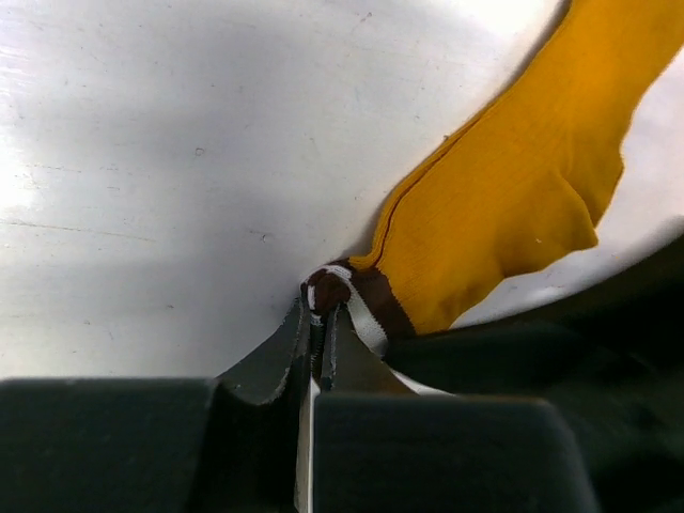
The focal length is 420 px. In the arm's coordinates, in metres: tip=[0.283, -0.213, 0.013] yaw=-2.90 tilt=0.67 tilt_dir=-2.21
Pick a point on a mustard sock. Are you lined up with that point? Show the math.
Mustard sock: pixel (502, 192)
Going straight down, the gripper lands at: (315, 300)
Offset right in the image ≈ 0.082 m
Offset up in the image ≈ 0.030 m
Image right, in the arm's axes = (cos(yaw), sin(yaw)) = (cos(-2.90), sin(-2.90)) = (-0.971, -0.239)
Image up, in the arm's axes = (-sin(yaw), cos(yaw)) = (0.239, -0.971)
Move = offset right · image right + offset up · image up = 0.082 · (-0.971, -0.239) + 0.030 · (0.239, -0.971) = (-0.072, -0.049) m
Target = tip + move = (0.283, -0.213) + (-0.072, -0.049) = (0.211, -0.262) m
Distance to move = √((-0.072)² + (-0.049)²) = 0.087 m
Lined up (within 0.02 m)? 0.087 ≥ 0.02, so no
